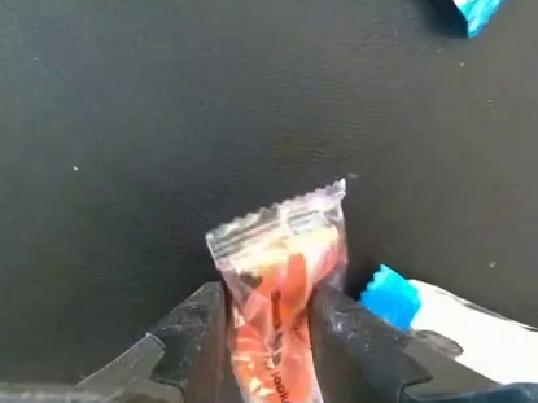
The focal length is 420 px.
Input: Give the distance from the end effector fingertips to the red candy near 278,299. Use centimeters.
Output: Looks like 1.0 cm.
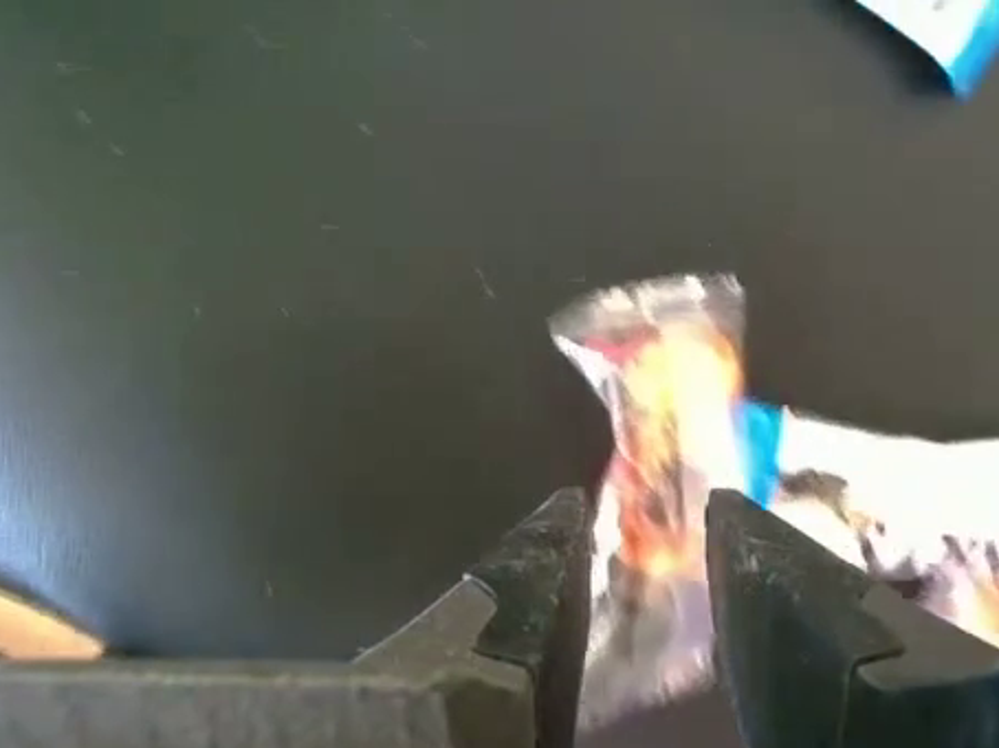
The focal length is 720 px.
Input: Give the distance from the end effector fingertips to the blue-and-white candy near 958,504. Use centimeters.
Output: Looks like 7.1 cm.
